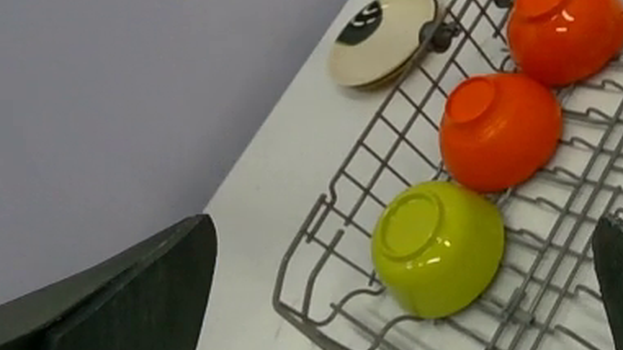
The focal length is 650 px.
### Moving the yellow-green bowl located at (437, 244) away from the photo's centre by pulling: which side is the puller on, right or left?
Right

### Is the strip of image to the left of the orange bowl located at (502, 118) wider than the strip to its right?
Yes

